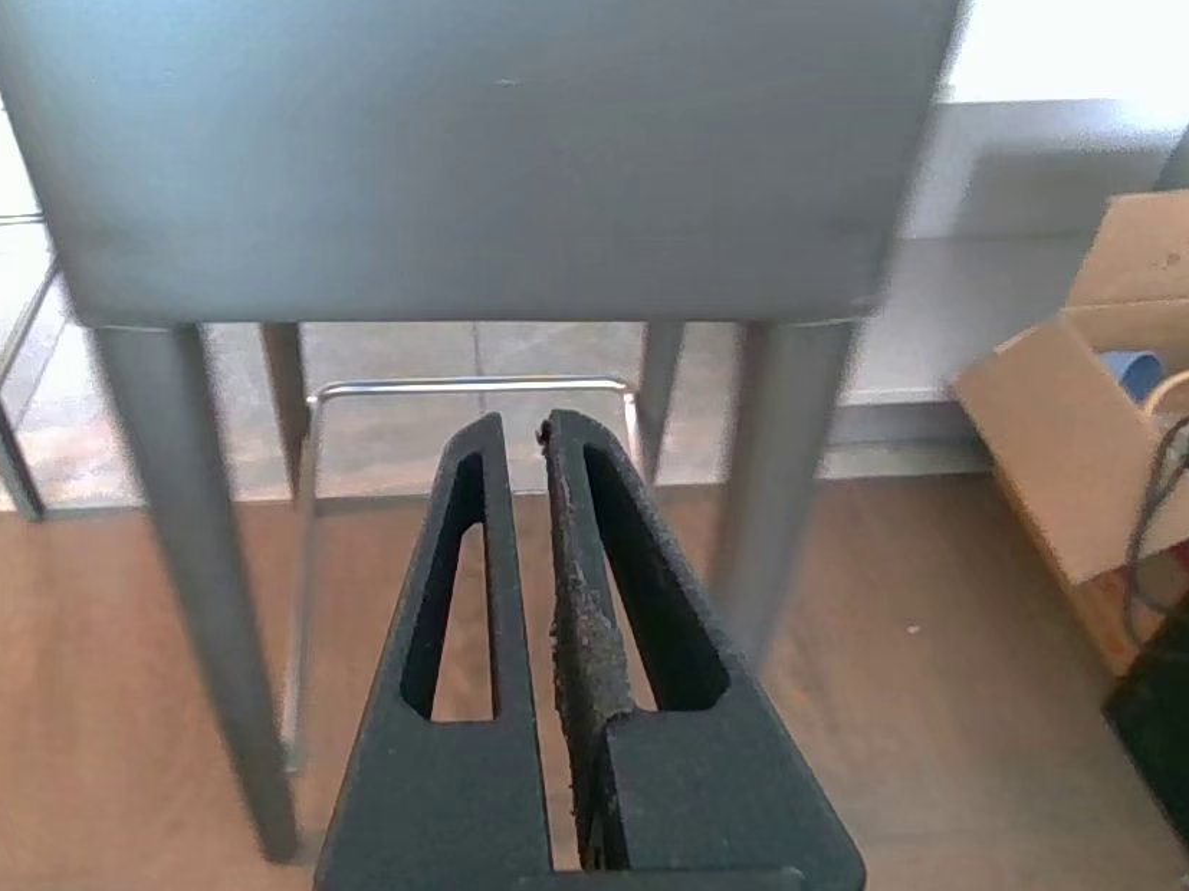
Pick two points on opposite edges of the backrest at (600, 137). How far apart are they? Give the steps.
True span ≈ 35.1 cm
Opposite edges: (17, 137), (920, 137)
Span in the image = 920 − 17 = 903 px
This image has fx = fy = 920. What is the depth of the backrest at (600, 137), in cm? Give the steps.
Depth = focal length × true span ÷ span in the image = 920 × 35.1 ÷ 903 = 35.8 cm
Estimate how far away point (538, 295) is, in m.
0.403
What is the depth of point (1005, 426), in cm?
90.2
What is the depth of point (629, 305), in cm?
40.6
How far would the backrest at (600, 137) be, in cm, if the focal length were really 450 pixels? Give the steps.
Depth = focal length × true span ÷ span in the image = 450 × 35.1 ÷ 903 = 17.5 cm
